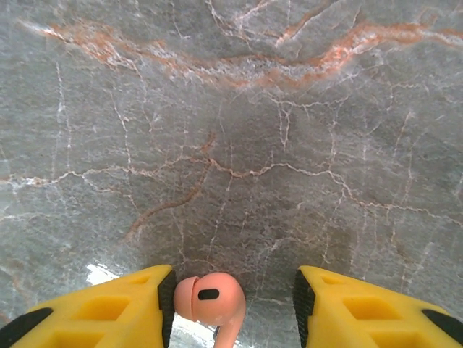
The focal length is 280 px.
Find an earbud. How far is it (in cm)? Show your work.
Location: (211, 300)
Edge pixels: (187, 278), (240, 327)
Apparent size = sqrt((240 - 187)^2 + (327 - 278)^2) = 72 px
Physical size: about 2.3 cm
Depth = focal length * physical size / apparent size = 280 * 2.3 / 72 = 8.9 cm
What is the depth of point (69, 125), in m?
0.091
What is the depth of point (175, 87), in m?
0.088
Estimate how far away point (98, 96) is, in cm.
9.0
